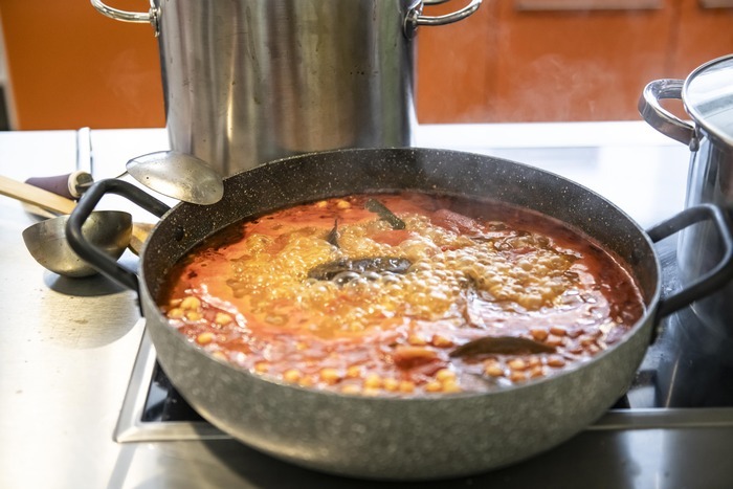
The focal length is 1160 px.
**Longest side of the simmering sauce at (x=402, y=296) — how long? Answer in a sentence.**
The true length of the simmering sauce at (x=402, y=296), not its pixel size, is 13 inches.

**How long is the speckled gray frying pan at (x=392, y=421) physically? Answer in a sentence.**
Measured along its longest side, the speckled gray frying pan at (x=392, y=421) is about 15 inches.

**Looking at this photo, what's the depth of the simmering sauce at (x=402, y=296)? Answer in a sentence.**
In this image, the depth of the simmering sauce at (x=402, y=296) is roughly 32 inches.

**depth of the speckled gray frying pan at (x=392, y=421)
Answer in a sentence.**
The distance between the lens and the speckled gray frying pan at (x=392, y=421) is 25 inches.

